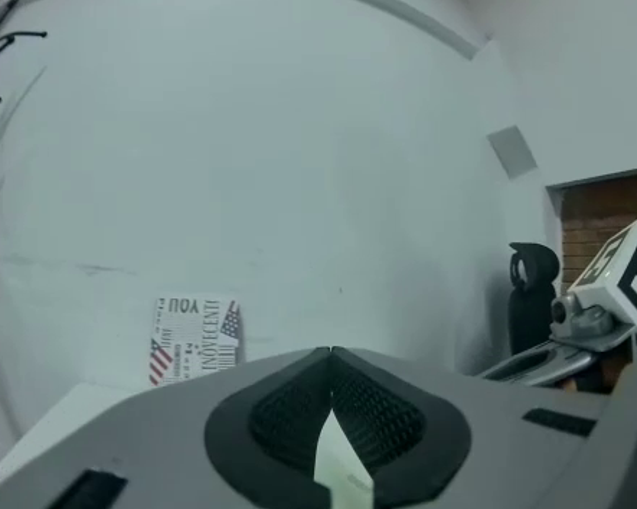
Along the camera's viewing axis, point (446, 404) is 55 mm out.
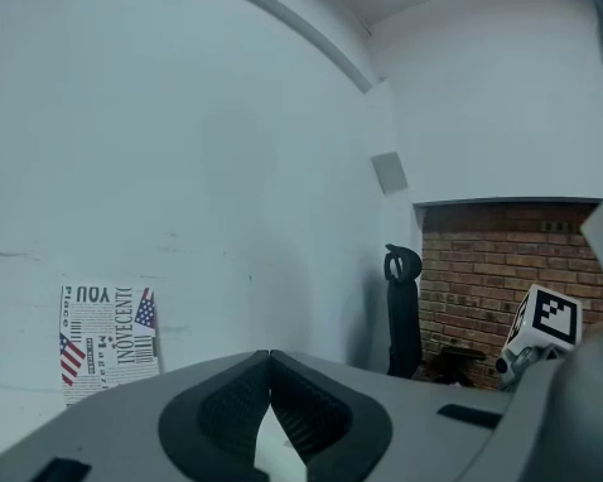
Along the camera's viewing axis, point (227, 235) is 438 mm out.
